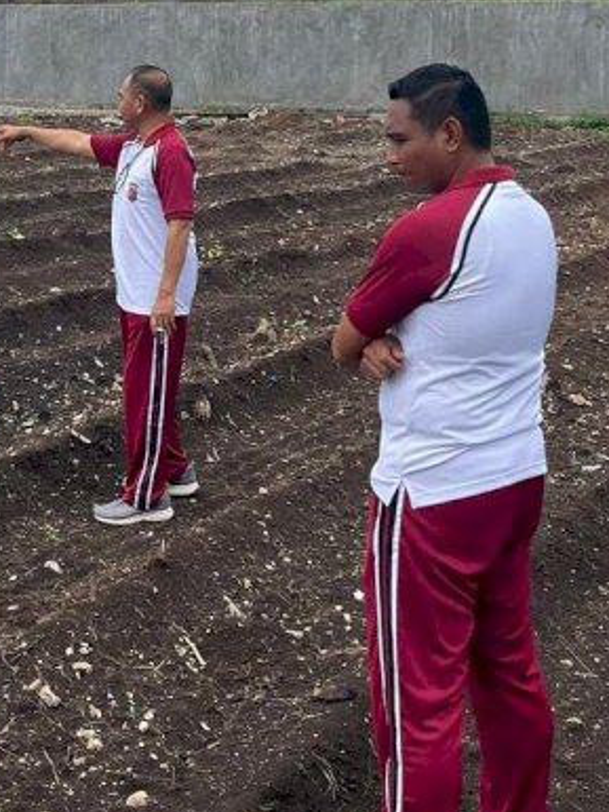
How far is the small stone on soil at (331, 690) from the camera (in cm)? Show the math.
Edges: (310, 698), (359, 693)
Actual span ~ 15.0 cm
Apparent span = sqrt((359 - 310)**2 + (698 - 693)**2) = 49 px
Focal length ~ 1640 px
Distance from the camera = focal length * actual span / apparent span = 1640 * 15.0 / 49 = 502.0 cm
